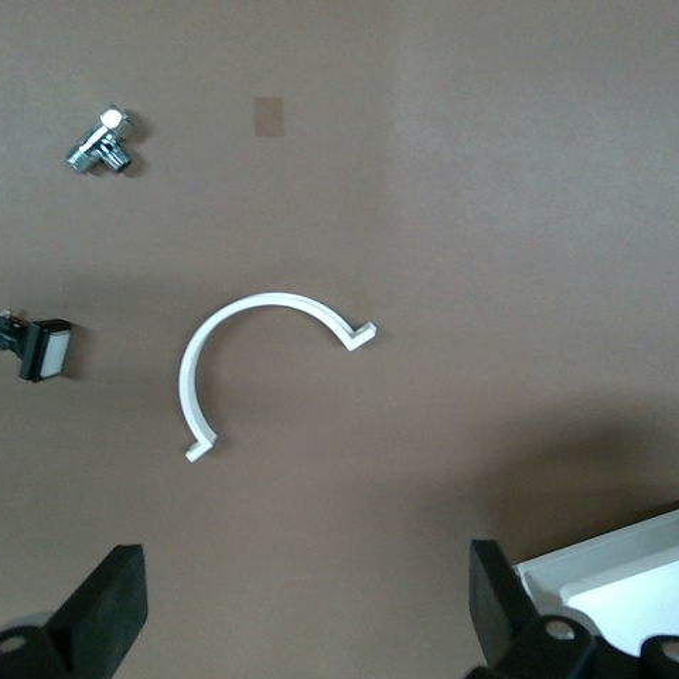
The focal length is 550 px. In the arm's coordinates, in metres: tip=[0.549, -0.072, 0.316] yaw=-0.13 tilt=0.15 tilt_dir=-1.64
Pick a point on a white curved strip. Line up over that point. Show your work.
White curved strip: pixel (351, 338)
Going straight down, the gripper lands at: (329, 331)
Offset right in the image ≈ 0.018 m
Offset up in the image ≈ -0.003 m
Image right, in the arm's axes = (cos(yaw), sin(yaw)) = (cos(-0.13), sin(-0.13)) = (0.992, -0.130)
Image up, in the arm's axes = (-sin(yaw), cos(yaw)) = (0.130, 0.992)
Move = offset right · image right + offset up · image up = 0.018 · (0.992, -0.130) + (-0.003) · (0.130, 0.992) = (0.017, -0.005) m
Goal = tip + move = (0.549, -0.072) + (0.017, -0.005) = (0.566, -0.077) m
Distance to move = √(0.017² + (-0.005)²) = 0.018 m
Already lined up (within 0.02 m)? 0.018 < 0.02, so yes
